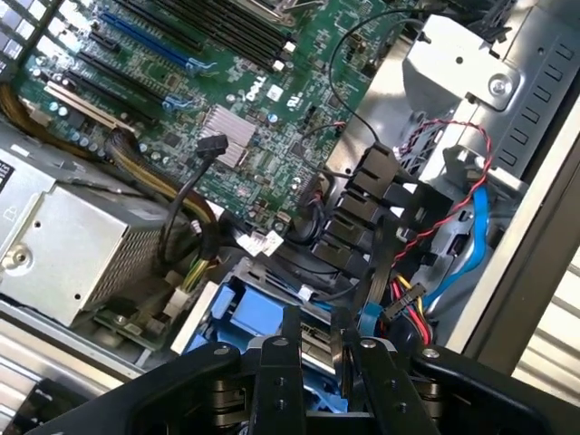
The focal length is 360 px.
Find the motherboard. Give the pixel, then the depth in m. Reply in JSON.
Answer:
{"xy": [227, 101], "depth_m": 0.338}

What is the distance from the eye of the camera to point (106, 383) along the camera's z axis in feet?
1.16

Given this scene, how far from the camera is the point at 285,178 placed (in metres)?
0.34

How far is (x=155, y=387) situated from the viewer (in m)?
0.08

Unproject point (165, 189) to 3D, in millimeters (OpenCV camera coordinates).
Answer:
(-90, -23, 257)

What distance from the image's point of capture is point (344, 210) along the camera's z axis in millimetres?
274

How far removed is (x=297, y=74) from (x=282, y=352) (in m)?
0.30

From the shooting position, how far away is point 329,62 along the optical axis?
1.099ft

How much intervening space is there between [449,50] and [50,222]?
0.959 ft

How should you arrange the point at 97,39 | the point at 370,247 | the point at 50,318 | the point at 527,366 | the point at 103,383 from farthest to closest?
the point at 527,366
the point at 103,383
the point at 97,39
the point at 370,247
the point at 50,318

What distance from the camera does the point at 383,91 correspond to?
36.1 centimetres

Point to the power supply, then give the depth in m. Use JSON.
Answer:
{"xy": [72, 245], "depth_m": 0.186}

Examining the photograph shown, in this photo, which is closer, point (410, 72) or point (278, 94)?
point (410, 72)

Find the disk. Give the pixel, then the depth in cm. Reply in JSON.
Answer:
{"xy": [238, 318], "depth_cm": 20.2}

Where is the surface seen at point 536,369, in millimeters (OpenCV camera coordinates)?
(278, 166, 396)

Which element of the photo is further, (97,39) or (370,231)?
(97,39)

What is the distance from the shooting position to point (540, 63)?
27.6 cm

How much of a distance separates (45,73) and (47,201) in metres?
0.21

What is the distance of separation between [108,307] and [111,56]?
24.0cm

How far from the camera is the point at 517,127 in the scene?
273 millimetres
